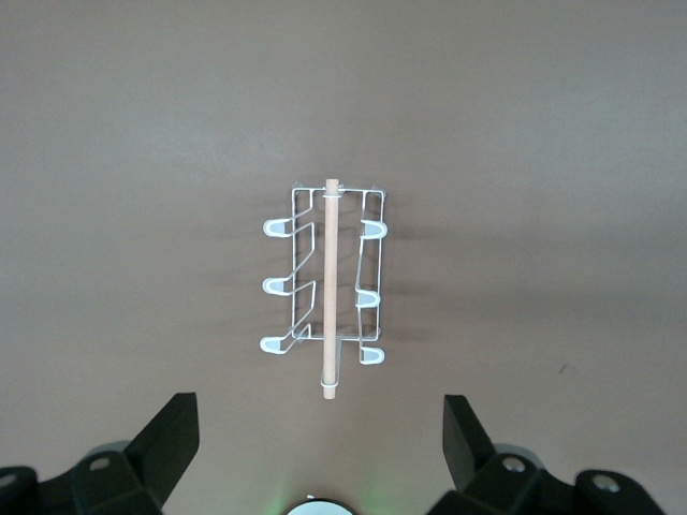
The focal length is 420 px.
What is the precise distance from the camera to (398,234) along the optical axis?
0.621 metres

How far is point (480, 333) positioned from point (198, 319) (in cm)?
44.3

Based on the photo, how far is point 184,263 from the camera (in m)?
0.638

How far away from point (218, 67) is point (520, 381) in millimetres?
657

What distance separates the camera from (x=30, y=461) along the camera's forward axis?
0.709 metres

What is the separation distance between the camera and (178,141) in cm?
60.4

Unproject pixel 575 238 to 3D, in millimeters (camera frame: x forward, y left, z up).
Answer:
(616, -341, 35)

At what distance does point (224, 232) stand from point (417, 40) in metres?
0.388

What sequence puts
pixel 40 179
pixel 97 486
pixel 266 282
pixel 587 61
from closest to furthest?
pixel 97 486
pixel 266 282
pixel 587 61
pixel 40 179

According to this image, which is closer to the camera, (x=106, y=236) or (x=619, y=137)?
(x=619, y=137)

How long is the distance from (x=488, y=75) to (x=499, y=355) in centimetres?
41.7

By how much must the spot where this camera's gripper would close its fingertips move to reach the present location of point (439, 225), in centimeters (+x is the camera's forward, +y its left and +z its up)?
(45.2, -14.8, 11.6)

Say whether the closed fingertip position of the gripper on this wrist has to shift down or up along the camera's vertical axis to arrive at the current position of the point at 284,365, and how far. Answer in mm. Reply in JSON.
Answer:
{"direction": "down", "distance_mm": 103}

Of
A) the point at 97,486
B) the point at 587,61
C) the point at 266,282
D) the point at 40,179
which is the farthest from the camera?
the point at 40,179

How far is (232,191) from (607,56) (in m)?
0.559

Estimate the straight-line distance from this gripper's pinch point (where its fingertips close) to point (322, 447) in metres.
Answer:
0.583

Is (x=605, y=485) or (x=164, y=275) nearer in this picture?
(x=605, y=485)

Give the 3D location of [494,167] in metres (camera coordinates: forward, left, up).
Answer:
(0.600, -0.213, 0.136)

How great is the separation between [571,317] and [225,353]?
0.544 m

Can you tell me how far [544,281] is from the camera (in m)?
0.629

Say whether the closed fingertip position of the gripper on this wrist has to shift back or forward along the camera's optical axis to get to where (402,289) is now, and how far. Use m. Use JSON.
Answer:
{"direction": "forward", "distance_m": 0.472}

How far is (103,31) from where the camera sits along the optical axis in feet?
1.897

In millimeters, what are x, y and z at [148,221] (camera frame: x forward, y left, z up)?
(627, 300, 61)

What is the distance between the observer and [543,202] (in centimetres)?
60.7

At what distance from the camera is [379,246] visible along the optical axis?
0.619 metres

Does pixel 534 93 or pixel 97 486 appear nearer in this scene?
pixel 97 486

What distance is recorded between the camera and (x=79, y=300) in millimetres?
653
